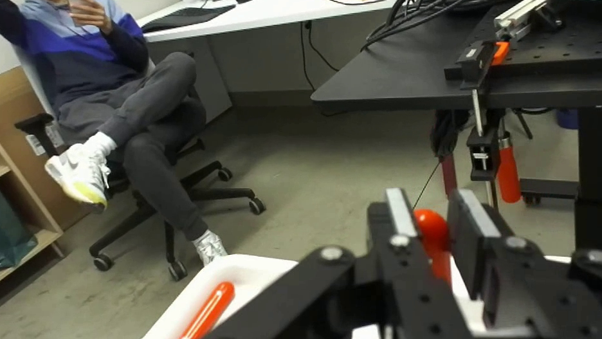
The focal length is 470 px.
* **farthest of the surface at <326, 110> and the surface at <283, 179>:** The surface at <283, 179>.
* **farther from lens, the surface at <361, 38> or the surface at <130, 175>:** The surface at <361, 38>.
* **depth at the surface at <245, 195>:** 1.90 m.
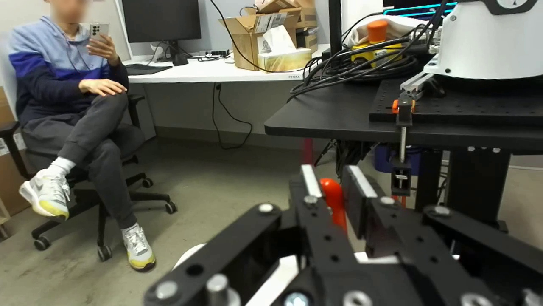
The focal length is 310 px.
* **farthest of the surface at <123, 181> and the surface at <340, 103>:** The surface at <123, 181>.
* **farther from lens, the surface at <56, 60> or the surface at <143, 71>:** The surface at <143, 71>.
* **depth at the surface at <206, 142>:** 2.68 m.
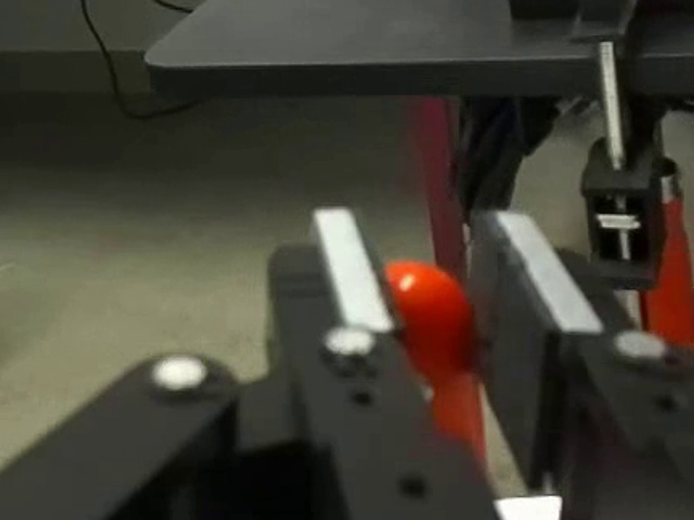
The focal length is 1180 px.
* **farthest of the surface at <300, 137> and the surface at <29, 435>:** The surface at <300, 137>.
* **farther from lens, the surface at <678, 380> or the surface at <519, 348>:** The surface at <519, 348>.
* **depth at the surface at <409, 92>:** 0.46 m.
